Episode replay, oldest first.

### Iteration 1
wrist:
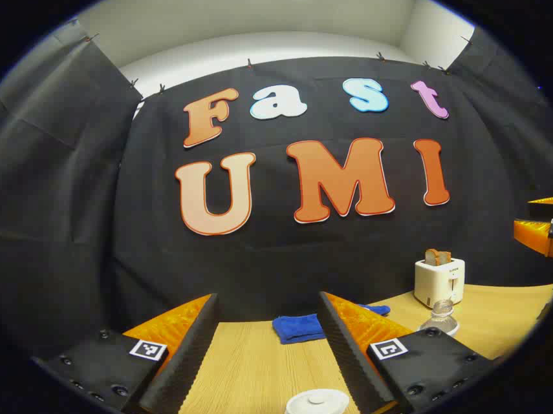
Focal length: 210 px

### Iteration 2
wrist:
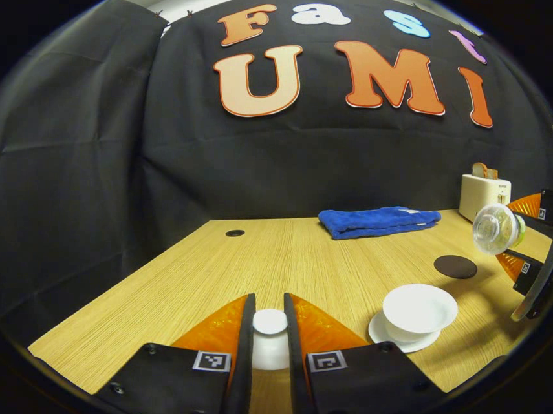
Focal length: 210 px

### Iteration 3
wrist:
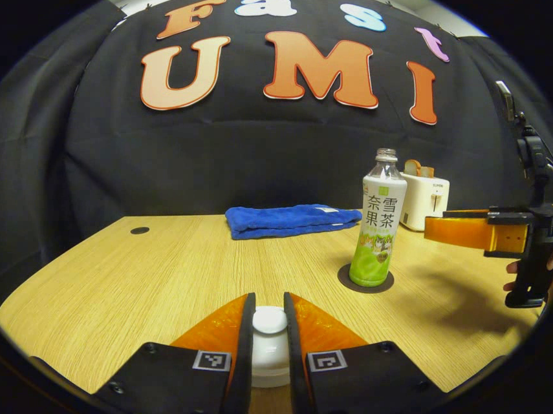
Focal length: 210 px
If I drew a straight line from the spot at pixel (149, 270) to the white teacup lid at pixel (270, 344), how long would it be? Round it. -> About 31 cm.
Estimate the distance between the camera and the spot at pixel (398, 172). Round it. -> About 23 cm.
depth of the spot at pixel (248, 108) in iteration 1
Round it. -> About 76 cm.
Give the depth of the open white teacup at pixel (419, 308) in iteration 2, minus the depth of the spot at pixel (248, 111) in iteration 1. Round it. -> -61 cm.
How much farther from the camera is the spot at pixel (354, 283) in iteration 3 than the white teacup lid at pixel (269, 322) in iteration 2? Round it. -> 18 cm.
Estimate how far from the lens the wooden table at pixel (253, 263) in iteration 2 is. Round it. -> About 41 cm.
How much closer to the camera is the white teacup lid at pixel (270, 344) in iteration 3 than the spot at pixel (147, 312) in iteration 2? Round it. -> 14 cm.
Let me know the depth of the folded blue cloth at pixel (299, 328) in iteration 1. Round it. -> About 51 cm.
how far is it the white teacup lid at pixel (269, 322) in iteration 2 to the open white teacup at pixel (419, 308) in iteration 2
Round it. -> About 16 cm.
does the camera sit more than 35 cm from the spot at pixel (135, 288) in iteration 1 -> Yep.
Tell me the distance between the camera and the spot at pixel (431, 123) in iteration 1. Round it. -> About 72 cm.
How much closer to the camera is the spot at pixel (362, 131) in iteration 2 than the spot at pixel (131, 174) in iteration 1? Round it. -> 13 cm.
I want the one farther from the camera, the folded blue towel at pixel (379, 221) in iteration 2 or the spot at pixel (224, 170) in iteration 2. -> The spot at pixel (224, 170) in iteration 2.
